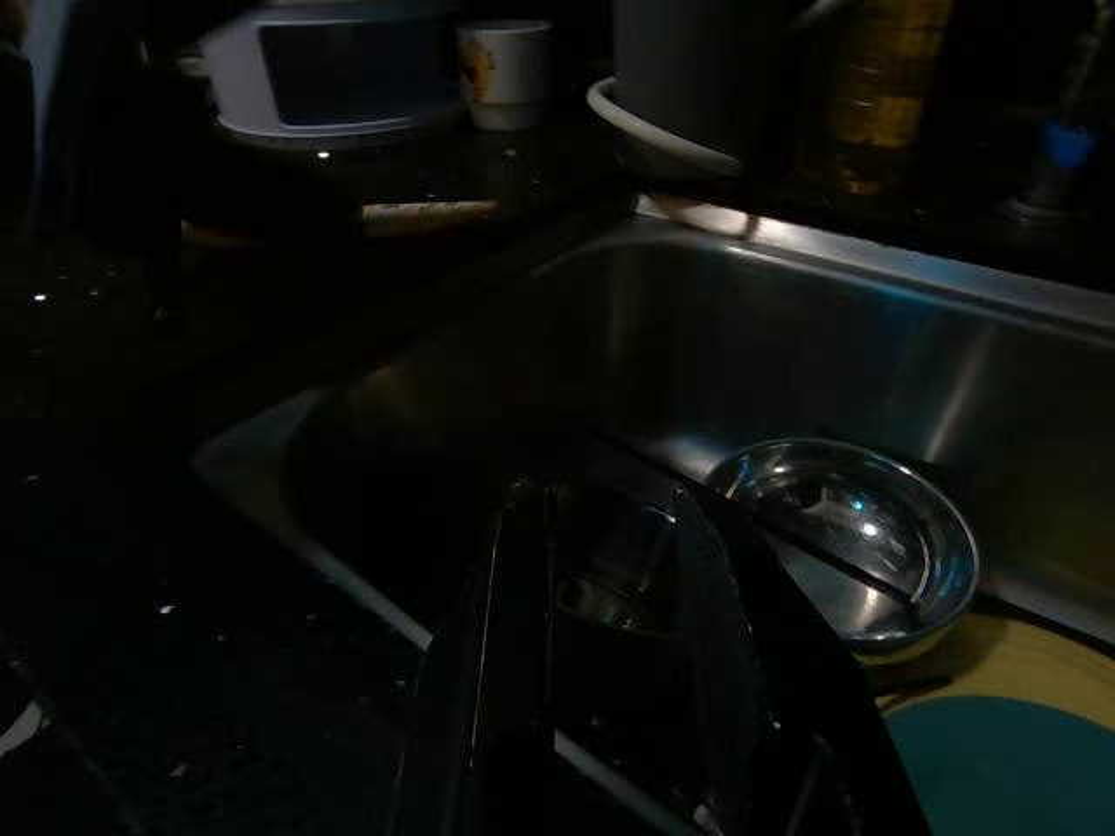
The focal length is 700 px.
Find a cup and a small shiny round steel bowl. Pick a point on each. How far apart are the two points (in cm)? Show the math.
Cup: pixel (506, 53), depth ≈ 60.6 cm
Small shiny round steel bowl: pixel (842, 504), depth ≈ 46.9 cm
Offset across the image ≈ 44.2 cm
Depth offset = 60.6 - 46.9 = 13.7 cm
Straight-line distance = √(offset across the image² + depth offset²) = √(44.2² + 13.7²) = 46.3 cm
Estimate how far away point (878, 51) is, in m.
0.451
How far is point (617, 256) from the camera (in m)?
0.512
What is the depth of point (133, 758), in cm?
16.4
